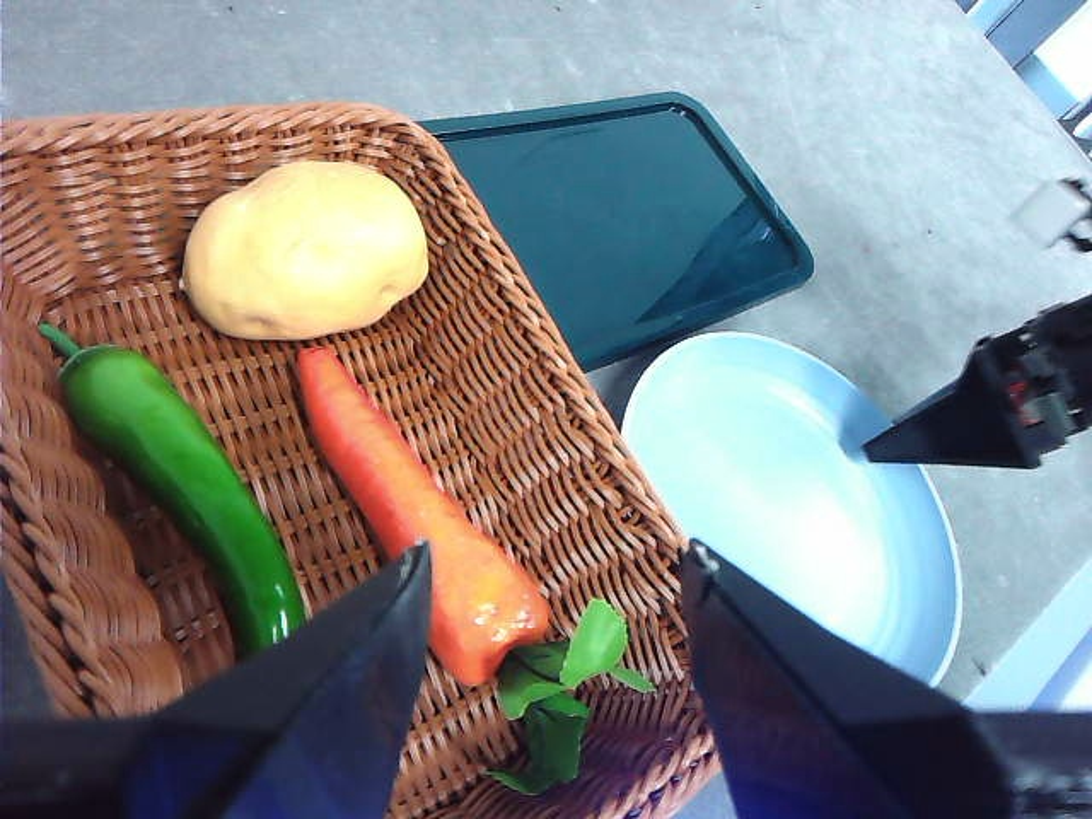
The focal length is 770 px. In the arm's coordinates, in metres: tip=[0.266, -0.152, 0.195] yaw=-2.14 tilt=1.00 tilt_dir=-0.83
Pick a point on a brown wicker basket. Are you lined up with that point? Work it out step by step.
Brown wicker basket: at (480, 379)
Spot straight below the gripper: (355, 780)
Error right in the image ≈ 0.024 m
Error up in the image ≈ 0.150 m
Image right, in the arm's axes = (cos(yaw), sin(yaw)) = (cos(-2.14), sin(-2.14)) = (-0.539, -0.842)
Image up, in the arm's axes = (-sin(yaw), cos(yaw)) = (0.842, -0.539)
Move = error right * image right + error up * image up = 0.024 * (-0.539, -0.842) + 0.150 * (0.842, -0.539) = (0.113, -0.101) m
Goal = tip + move = (0.266, -0.152) + (0.113, -0.101) = (0.379, -0.253) m
Length of the move = sqrt(0.113^2 + (-0.101)^2) = 0.152 m
Lined up (within 0.02 m)? 0.152 >= 0.02, so no
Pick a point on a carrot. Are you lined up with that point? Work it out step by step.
Carrot: at (359, 427)
Spot straight below the gripper: (355, 780)
Error right in the image ≈ -0.023 m
Error up in the image ≈ 0.111 m
Image right, in the arm's axes = (cos(yaw), sin(yaw)) = (cos(-2.14), sin(-2.14)) = (-0.539, -0.842)
Image up, in the arm's axes = (-sin(yaw), cos(yaw)) = (0.842, -0.539)
Move = error right * image right + error up * image up = -0.023 * (-0.539, -0.842) + 0.111 * (0.842, -0.539) = (0.106, -0.040) m
Goal = tip + move = (0.266, -0.152) + (0.106, -0.040) = (0.372, -0.192) m
Length of the move = sqrt(0.106^2 + (-0.040)^2) = 0.113 m
Lined up (within 0.02 m)? 0.113 >= 0.02, so no
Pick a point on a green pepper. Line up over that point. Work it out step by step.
Green pepper: at (123, 401)
Spot straight below the gripper: (355, 780)
Error right in the image ≈ -0.097 m
Error up in the image ≈ 0.100 m
Image right, in the arm's axes = (cos(yaw), sin(yaw)) = (cos(-2.14), sin(-2.14)) = (-0.539, -0.842)
Image up, in the arm's axes = (-sin(yaw), cos(yaw)) = (0.842, -0.539)
Move = error right * image right + error up * image up = -0.097 * (-0.539, -0.842) + 0.100 * (0.842, -0.539) = (0.136, 0.028) m
Goal = tip + move = (0.266, -0.152) + (0.136, 0.028) = (0.402, -0.124) m
Length of the move = sqrt(0.136^2 + 0.028^2) = 0.139 m
Lined up before the move (within 0.02 m)? 0.139 >= 0.02, so no
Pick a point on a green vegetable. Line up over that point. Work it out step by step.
Green vegetable: at (555, 717)
Spot straight below the gripper: (355, 780)
Error right in the image ≈ 0.060 m
Error up in the image ≈ 0.018 m
Image right, in the arm's axes = (cos(yaw), sin(yaw)) = (cos(-2.14), sin(-2.14)) = (-0.539, -0.842)
Image up, in the arm's axes = (-sin(yaw), cos(yaw)) = (0.842, -0.539)
Move = error right * image right + error up * image up = 0.060 * (-0.539, -0.842) + 0.018 * (0.842, -0.539) = (-0.017, -0.060) m
Goal = tip + move = (0.266, -0.152) + (-0.017, -0.060) = (0.249, -0.212) m
Length of the move = sqrt((-0.017)^2 + (-0.060)^2) = 0.062 m
Lined up before the move (within 0.02 m)? 0.062 >= 0.02, so no
